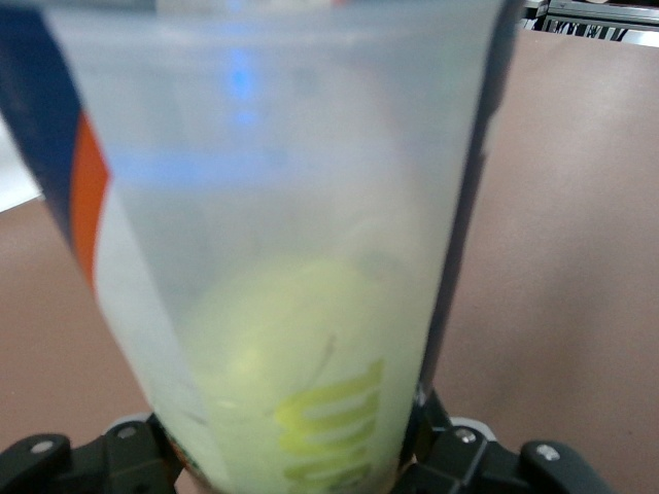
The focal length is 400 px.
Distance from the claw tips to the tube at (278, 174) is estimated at 0.130 m.
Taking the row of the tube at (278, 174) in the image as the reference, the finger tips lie below it.
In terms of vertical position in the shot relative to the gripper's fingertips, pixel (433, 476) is further down.
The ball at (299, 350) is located 0.103 m from the end effector's fingertips.
